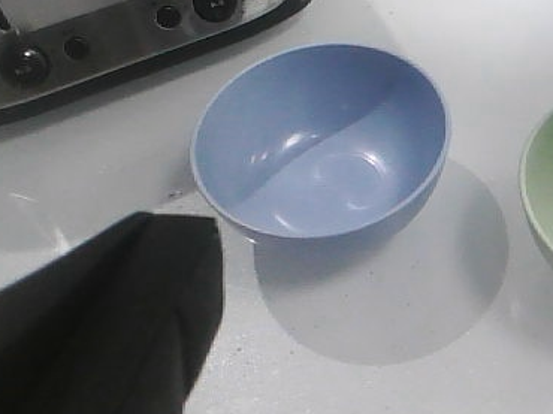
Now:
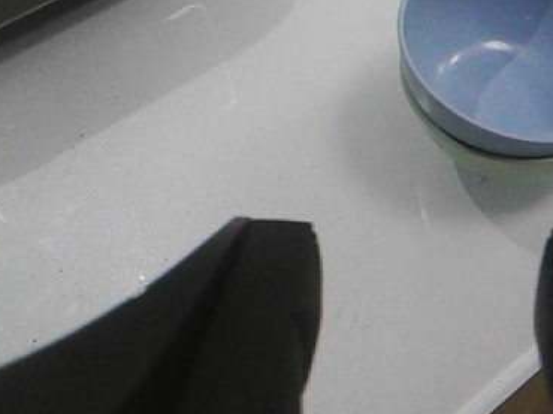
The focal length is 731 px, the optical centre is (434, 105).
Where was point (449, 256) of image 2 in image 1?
[551, 399]
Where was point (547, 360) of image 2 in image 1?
on the gripper
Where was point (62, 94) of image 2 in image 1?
[158, 148]
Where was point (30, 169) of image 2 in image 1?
hidden
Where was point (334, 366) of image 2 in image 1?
out of view
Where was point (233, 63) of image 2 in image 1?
[335, 137]
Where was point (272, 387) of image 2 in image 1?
on the gripper
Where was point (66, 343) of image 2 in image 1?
on the gripper
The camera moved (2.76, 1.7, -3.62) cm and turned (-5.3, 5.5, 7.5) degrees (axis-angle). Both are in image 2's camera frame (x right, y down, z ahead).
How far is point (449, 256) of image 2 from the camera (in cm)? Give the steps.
Match in image 1: (551, 399)
Lens distortion: small
Corrected for the turn = (551, 399) rotated by (5.3, -5.5, -7.5) degrees = (509, 308)
Shift in x = 509 − 449 = 60 px
Pixels from centre = 509 − 434 = 75 px
Depth = (focal length × move right − pixels from centre × move ahead) ÷ shift = (731 × 2.76 − 75 × (-3.62)) ÷ 60 = (2017.56 − (-271.5)) ÷ 60 = 2289.06 ÷ 60 = 38.2 cm
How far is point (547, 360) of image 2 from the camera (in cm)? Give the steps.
Match in image 1: it moves with the camera, so can't triangulate
Depth by eye ≈ 10.8 cm
